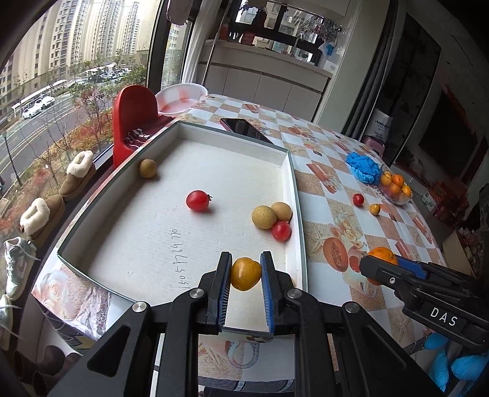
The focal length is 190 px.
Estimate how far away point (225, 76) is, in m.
1.339
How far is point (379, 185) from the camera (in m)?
0.405
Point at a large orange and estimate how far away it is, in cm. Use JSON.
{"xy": [381, 253], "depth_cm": 13.3}
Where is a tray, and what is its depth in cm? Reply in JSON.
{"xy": [123, 243], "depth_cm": 15.1}
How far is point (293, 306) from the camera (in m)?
0.076
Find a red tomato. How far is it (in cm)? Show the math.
Pixel: (197, 200)
Edge pixels: (189, 194), (207, 207)
Size in the image = √((207 - 189)² + (207 - 194)²) = 22 px
Real size ≈ 2.4 cm
Distance from the camera = focal length × real size / size in the image = 190 × 2.4 / 22 = 20.7 cm
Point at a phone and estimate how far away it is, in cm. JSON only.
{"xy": [238, 126], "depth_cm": 41.1}
